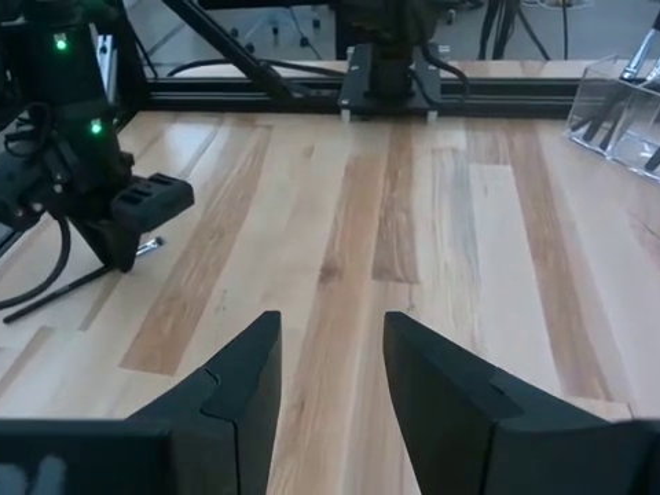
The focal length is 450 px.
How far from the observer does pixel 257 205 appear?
45.5cm

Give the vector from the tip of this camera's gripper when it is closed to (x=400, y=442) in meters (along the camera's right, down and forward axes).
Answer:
(0.043, 0.101, 0.170)

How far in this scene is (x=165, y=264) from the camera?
1.301ft

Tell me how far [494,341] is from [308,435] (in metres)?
0.149

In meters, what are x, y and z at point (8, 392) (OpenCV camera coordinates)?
(-0.235, 0.107, 0.304)

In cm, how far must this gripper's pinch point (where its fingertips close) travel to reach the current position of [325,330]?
23.6

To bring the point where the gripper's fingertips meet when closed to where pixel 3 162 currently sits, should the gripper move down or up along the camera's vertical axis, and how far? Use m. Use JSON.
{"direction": "up", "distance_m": 0.078}

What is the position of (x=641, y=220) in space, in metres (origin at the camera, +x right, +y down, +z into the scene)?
(0.276, -0.024, 0.422)

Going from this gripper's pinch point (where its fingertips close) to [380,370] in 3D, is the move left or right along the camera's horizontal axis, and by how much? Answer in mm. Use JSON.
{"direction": "right", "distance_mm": 34}

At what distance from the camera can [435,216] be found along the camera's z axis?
17.09 inches

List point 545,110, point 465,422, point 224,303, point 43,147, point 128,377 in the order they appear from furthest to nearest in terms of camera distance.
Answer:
point 545,110, point 224,303, point 128,377, point 43,147, point 465,422

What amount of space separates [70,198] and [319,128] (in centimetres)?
32.7

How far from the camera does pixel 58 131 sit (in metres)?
0.294

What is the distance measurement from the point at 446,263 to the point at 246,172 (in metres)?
0.243

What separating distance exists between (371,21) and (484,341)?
14.48 inches

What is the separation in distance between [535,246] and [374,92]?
285 millimetres

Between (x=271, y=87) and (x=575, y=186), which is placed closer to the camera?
(x=575, y=186)

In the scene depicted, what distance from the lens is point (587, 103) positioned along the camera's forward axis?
49.5 cm

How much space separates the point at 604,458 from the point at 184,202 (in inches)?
12.60

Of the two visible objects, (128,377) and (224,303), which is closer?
(128,377)

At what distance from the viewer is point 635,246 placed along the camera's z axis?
39.8 cm

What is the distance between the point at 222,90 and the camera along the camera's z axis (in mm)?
626

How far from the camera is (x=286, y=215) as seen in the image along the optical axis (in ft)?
1.452

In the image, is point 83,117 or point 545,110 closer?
point 83,117

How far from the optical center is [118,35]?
0.555 metres

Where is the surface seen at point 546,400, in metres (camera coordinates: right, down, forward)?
(0.031, 0.022, 0.067)

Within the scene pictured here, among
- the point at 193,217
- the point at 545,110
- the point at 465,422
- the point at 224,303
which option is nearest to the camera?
the point at 465,422
